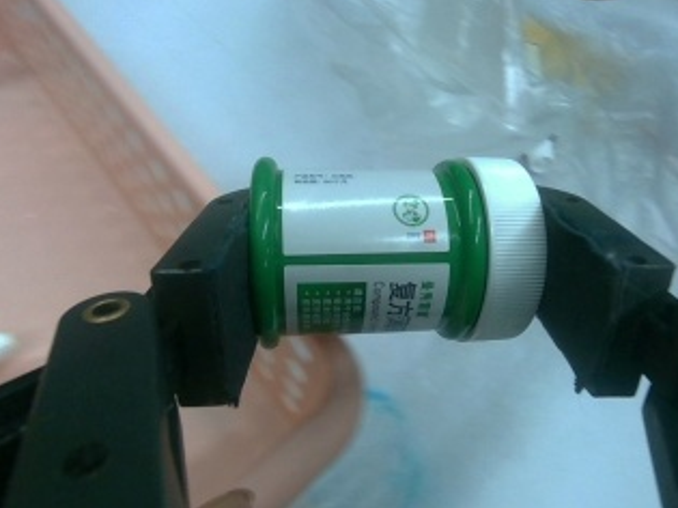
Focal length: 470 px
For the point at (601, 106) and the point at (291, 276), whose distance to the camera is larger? the point at (601, 106)
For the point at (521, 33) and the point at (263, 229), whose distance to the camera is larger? the point at (521, 33)
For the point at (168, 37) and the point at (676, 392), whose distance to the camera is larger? the point at (168, 37)
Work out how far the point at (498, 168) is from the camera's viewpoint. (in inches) Its depth is about 3 in.
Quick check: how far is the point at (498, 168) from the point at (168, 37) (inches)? About 11 in apart.
